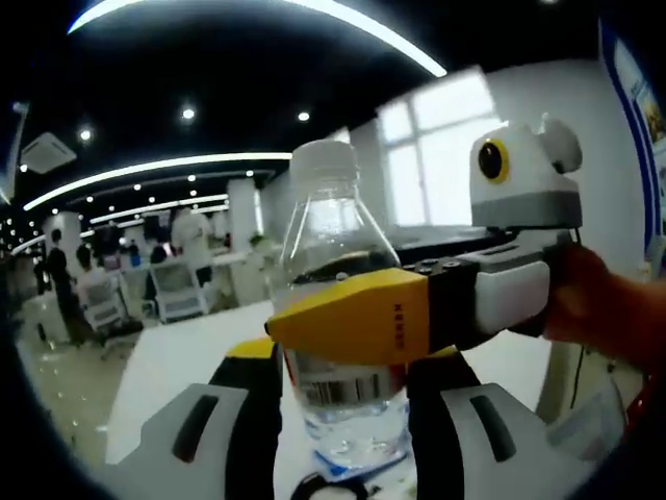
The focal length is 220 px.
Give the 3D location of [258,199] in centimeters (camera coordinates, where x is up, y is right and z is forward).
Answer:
(130.2, -239.4, 599.0)

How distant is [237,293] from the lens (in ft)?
9.447

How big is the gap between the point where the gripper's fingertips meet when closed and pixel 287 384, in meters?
0.461

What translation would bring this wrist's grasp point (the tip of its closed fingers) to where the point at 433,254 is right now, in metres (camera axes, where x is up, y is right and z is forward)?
(0.044, 0.058, 0.001)

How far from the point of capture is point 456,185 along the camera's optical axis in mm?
2201

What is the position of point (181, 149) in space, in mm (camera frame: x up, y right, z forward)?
(1859, -3130, 3192)

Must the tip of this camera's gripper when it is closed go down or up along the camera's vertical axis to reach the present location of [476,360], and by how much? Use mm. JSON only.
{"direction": "down", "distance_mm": 240}

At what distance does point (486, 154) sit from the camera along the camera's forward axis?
108 millimetres

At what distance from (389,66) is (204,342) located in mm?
3154

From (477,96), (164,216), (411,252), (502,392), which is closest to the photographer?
(502,392)

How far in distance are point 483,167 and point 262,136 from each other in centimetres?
441.0

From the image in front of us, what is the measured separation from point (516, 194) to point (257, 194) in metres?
6.547

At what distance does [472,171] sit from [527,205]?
51 mm

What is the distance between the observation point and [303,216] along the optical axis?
9.6cm

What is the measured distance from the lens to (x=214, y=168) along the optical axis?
14.355 feet

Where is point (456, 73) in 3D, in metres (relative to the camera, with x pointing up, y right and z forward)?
(2.030, 1.364, 1.763)

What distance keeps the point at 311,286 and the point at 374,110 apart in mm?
3465

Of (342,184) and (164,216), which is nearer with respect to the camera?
(342,184)

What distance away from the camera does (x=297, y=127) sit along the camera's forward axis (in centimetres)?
364.0

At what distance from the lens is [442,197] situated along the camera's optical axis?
2.364 meters

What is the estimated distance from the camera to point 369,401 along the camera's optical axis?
76 mm

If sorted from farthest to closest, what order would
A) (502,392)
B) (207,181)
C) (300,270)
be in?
1. (207,181)
2. (300,270)
3. (502,392)

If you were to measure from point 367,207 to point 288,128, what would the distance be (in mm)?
2113

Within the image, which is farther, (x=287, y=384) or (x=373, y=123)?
(x=373, y=123)

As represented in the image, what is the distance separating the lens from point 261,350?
8.8 centimetres

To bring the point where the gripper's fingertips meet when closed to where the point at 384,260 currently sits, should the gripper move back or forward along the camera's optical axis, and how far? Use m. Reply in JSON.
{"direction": "back", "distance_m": 0.038}
